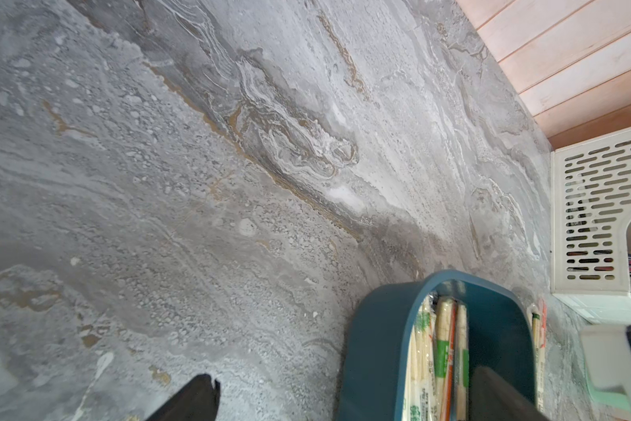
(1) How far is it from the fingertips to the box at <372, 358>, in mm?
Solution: Roughly 63 millimeters
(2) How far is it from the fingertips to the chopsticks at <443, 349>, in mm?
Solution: Roughly 149 millimeters
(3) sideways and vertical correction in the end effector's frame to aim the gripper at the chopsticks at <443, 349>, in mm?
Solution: Right: 81 millimeters, down: 89 millimeters
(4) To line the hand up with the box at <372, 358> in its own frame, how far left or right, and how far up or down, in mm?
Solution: Right: 17 millimeters, down: 43 millimeters
